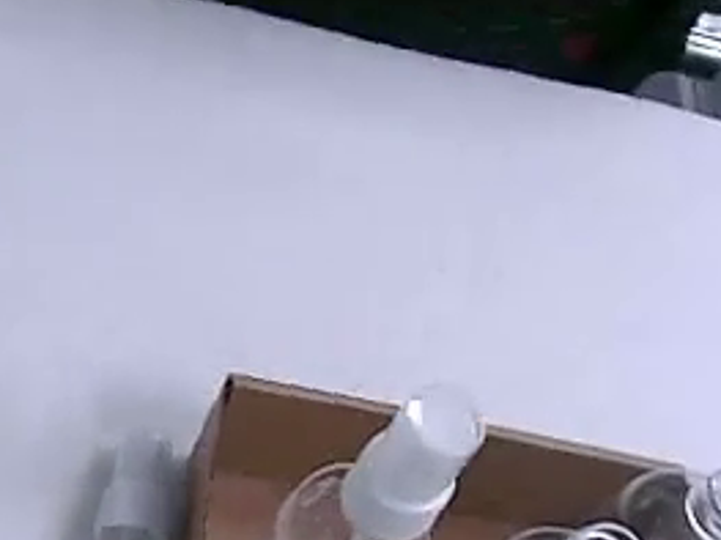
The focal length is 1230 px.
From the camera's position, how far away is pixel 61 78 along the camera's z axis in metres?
0.507

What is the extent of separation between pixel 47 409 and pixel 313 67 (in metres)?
0.219

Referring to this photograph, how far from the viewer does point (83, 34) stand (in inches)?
20.71

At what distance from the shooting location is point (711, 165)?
607 millimetres

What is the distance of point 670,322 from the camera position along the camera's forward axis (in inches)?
21.15

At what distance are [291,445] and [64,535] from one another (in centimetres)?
8.0

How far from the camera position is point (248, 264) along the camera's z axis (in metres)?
0.481

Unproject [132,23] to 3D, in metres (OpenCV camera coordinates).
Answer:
(-0.098, -0.107, 0.540)

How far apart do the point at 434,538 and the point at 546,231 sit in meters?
0.169

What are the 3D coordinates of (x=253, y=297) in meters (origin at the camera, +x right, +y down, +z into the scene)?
(-0.040, 0.010, 0.472)

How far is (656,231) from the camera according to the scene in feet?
1.863

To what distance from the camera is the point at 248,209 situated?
49.8 centimetres

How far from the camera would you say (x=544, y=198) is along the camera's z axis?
55.8 cm

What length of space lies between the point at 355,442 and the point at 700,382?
18.4cm

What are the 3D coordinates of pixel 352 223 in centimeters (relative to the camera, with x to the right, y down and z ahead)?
(-0.4, -1.9, 51.2)

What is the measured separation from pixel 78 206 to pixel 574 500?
0.692ft

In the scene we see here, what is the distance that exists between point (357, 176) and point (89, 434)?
17.6 centimetres

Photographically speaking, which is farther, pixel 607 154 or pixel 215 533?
pixel 607 154

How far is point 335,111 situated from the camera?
54.9 cm
